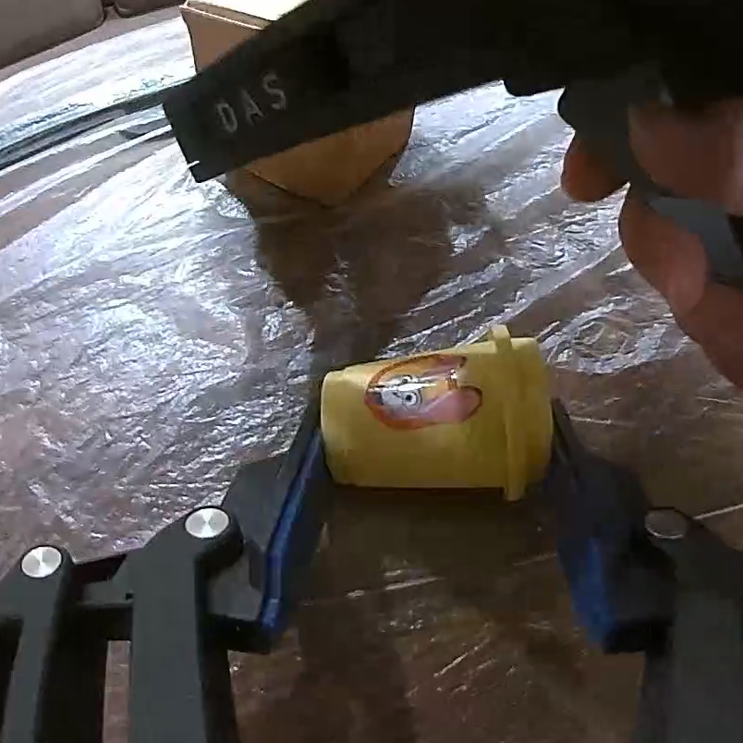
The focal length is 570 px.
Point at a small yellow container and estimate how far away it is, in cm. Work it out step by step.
Pixel: (461, 416)
Opposite edges: (321, 412), (551, 412)
Size in pixels = 551 - 321 = 230 px
Physical size ≈ 4.2 cm
Distance from the camera = focal length × physical size / size in pixels = 570 × 4.2 / 230 = 10.4 cm
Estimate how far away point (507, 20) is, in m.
0.069
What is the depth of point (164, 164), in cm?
15.4
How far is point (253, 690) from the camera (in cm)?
7.8
